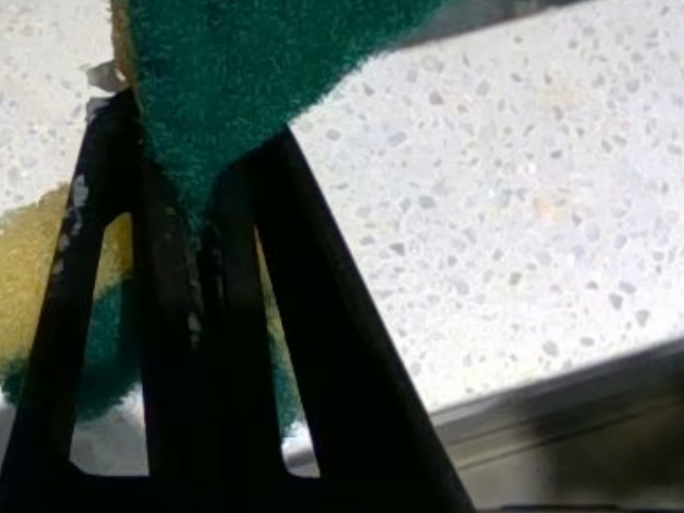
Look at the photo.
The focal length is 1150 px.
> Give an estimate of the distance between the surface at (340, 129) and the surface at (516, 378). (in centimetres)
About 8.1 cm
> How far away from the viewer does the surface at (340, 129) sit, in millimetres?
About 328 mm
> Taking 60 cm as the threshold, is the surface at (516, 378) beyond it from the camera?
No
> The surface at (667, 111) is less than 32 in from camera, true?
Yes
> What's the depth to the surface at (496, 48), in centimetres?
About 35.1 cm
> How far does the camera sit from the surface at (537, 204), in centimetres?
About 33.1 cm
